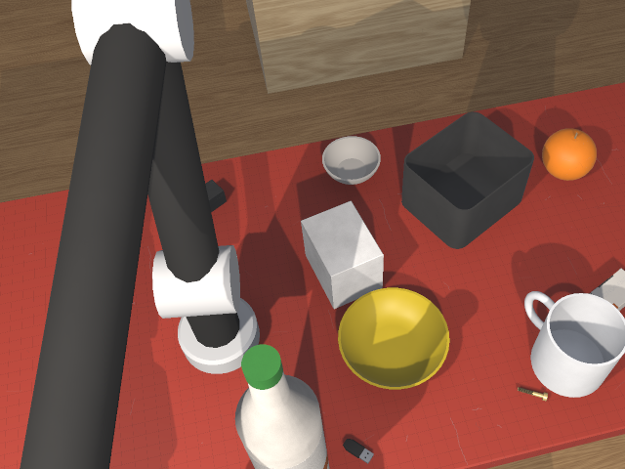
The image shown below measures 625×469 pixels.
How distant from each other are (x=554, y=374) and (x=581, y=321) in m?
0.085

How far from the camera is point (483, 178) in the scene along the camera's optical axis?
98.5 cm

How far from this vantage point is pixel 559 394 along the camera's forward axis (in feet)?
2.637

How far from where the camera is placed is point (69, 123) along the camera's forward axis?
7.523 ft

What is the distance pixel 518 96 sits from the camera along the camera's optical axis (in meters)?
2.238

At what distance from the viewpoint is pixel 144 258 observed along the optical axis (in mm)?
951

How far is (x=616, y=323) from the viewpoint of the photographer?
769 millimetres

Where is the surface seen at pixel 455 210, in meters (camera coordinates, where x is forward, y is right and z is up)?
(0.860, 0.178, 0.030)

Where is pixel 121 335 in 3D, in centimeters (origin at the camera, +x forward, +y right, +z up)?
(49.8, -13.4, -7.1)

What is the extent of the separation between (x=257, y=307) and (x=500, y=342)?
0.309 meters

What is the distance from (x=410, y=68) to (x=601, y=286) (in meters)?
1.612

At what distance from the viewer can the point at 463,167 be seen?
0.998 metres

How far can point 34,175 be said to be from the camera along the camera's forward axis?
2179mm

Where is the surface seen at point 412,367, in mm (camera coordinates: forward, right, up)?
(831, 120, -160)

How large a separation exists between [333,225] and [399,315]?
0.141 meters

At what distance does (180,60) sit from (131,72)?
5.7cm

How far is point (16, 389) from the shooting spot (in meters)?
0.858
